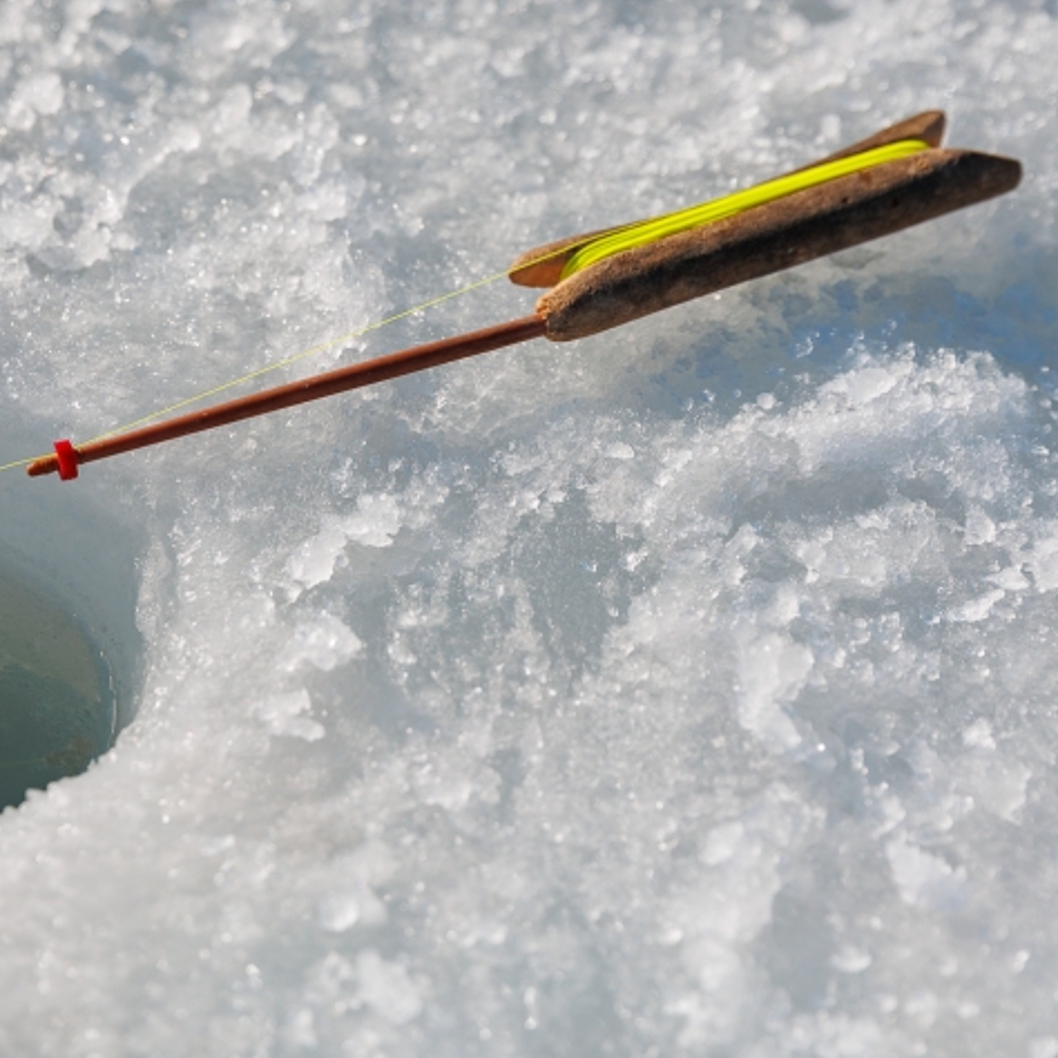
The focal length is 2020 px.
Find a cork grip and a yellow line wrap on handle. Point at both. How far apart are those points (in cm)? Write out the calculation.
Cork grip: pixel (773, 239), depth ≈ 56.7 cm
Yellow line wrap on handle: pixel (731, 204), depth ≈ 58.2 cm
Offset across the image ≈ 1.5 cm
Depth offset = 58.2 - 56.7 = 1.5 cm
Distance = sqrt(offset across the image^2 + depth offset^2) = sqrt(1.5^2 + 1.5^2) = 2.1 cm
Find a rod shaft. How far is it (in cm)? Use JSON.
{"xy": [306, 391], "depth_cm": 56.0}
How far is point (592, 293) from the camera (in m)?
0.56
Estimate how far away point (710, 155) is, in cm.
65.3
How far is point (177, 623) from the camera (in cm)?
56.3
